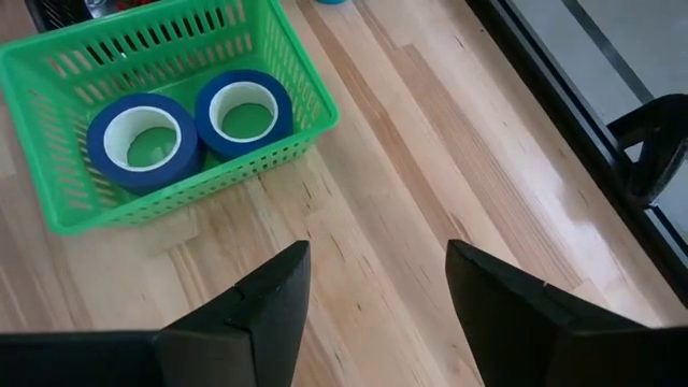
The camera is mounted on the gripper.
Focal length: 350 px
What move in the plane perpendicular to the gripper's axis makes the tool tip face the blue tape roll near column 142, row 112 head-on in m? -> 0.140 m left and 0.028 m up to line up with the blue tape roll near column 142, row 112.
Still short of the blue tape roll near column 142, row 112 after the jaws advance 0.29 m straight ahead? -> nope
